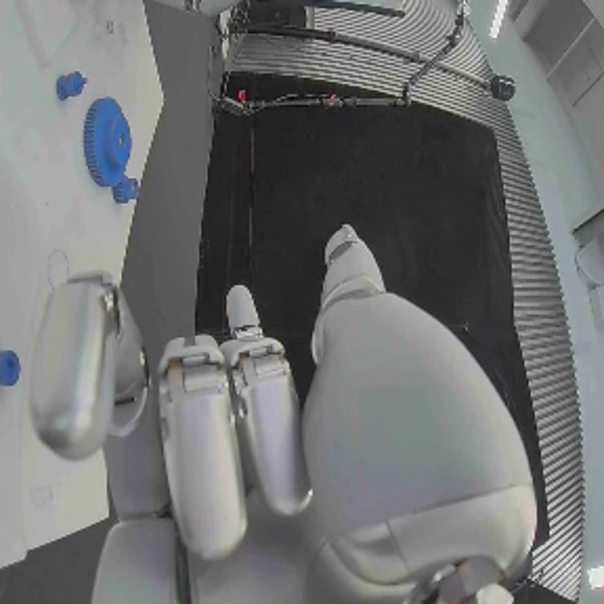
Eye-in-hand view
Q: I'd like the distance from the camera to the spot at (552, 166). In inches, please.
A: approximately 58.3 in
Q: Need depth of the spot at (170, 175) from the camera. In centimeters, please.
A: approximately 39.2 cm
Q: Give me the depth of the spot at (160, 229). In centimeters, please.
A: approximately 36.6 cm
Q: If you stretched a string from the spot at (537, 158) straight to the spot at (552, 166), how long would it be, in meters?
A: approximately 0.185 m
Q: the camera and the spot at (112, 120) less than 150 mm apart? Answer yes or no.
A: no
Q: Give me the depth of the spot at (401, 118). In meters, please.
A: approximately 1.078 m
